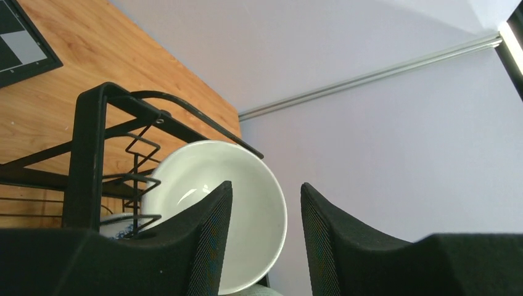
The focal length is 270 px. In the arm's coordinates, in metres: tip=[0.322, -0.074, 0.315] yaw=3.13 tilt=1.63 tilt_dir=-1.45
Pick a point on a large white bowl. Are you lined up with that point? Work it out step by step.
Large white bowl: at (208, 163)
Where the gripper would land if it went straight down: (142, 216)
Gap right in the picture ≈ 0.016 m
Gap up in the picture ≈ 0.054 m
Picture right, in the arm's axes = (cos(yaw), sin(yaw)) = (cos(3.13), sin(3.13)) = (-1.000, 0.012)
Picture up, in the arm's axes = (-sin(yaw), cos(yaw)) = (-0.012, -1.000)
Move = gap right × picture right + gap up × picture up = 0.016 × (-1.000, 0.012) + 0.054 × (-0.012, -1.000) = (-0.017, -0.054) m
New position = tip + move = (0.322, -0.074) + (-0.017, -0.054) = (0.305, -0.128) m
Distance to move = √((-0.017)² + (-0.054)²) = 0.057 m
Lined up (within 0.02 m)? 0.057 ≥ 0.02, so no
